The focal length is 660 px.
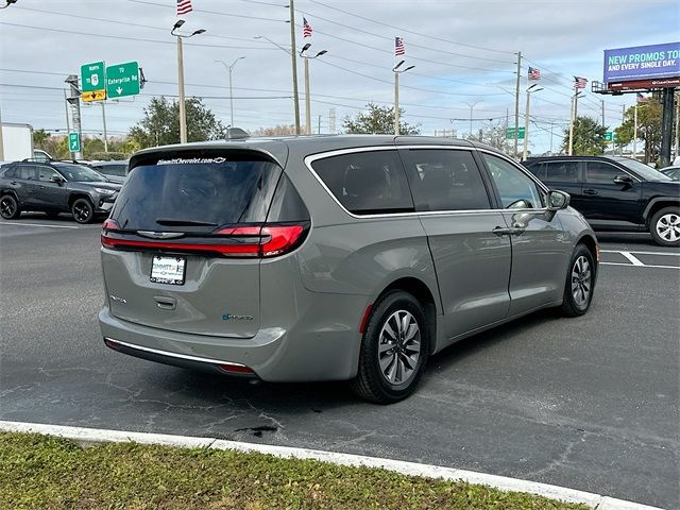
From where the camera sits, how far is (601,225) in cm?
1448

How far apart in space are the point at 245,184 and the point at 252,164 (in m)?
0.14

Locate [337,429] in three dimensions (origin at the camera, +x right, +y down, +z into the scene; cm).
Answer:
(-2, 108, 406)

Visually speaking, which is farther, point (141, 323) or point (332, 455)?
point (141, 323)

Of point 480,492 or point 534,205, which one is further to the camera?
point 534,205

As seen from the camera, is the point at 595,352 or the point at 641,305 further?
the point at 641,305

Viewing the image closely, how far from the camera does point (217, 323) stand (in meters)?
3.99

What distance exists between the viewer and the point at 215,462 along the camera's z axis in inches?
135

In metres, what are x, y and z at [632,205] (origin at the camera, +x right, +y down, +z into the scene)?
(5.62, -0.95, 12.66)

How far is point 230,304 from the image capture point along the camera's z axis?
3.93m

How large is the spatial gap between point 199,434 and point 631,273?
24.5 feet

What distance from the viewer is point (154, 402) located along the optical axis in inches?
180

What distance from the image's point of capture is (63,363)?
545 centimetres

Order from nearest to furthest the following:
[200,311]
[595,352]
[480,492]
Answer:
[480,492] → [200,311] → [595,352]

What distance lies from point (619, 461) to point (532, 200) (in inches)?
120

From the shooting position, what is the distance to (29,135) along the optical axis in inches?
1806

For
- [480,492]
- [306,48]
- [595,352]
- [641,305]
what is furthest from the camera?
[306,48]

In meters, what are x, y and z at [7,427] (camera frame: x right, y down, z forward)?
(-1.99, 1.03, 3.94)

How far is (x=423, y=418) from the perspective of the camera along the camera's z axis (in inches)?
167

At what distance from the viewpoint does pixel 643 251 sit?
11.9m

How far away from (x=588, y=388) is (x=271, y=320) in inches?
95.7

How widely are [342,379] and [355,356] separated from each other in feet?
0.55

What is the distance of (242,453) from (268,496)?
47cm
